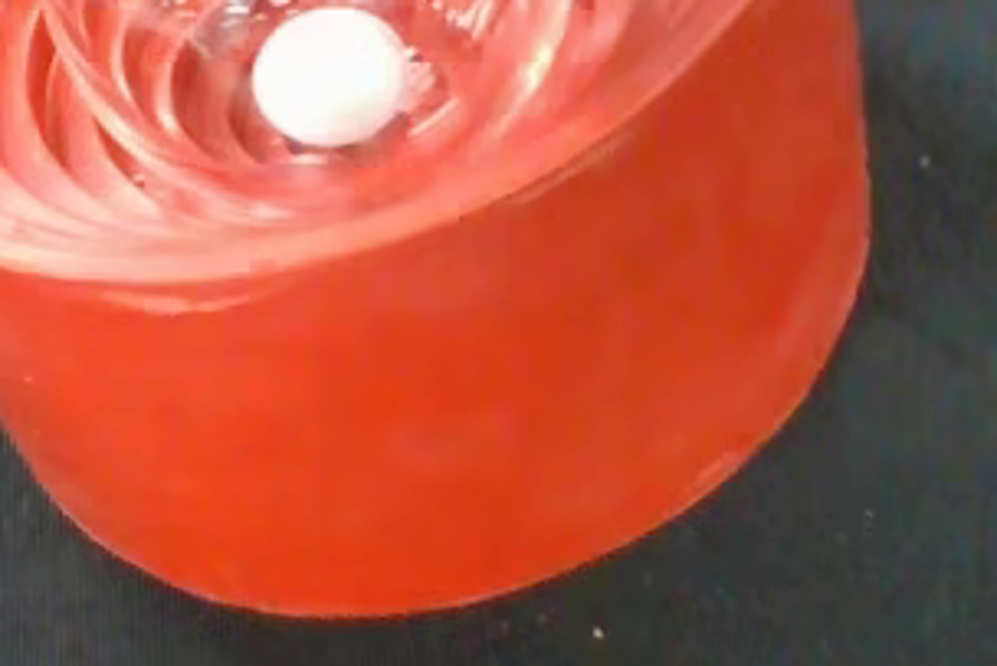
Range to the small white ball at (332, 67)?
about 16.4 cm
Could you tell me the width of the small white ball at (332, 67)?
about 1.3 cm
